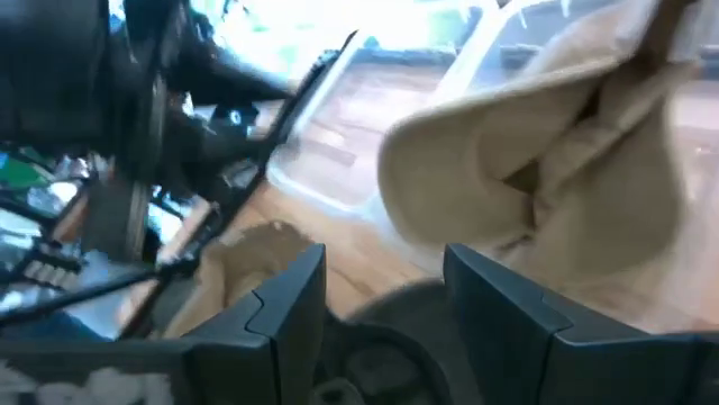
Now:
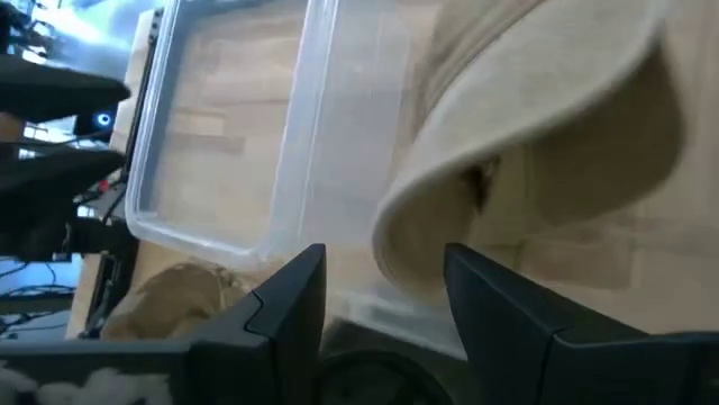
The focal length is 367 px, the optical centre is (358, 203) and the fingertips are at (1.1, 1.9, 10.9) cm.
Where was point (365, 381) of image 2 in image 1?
[384, 360]
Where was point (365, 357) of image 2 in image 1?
[393, 337]
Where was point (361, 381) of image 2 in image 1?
[380, 359]
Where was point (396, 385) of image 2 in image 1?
[409, 369]
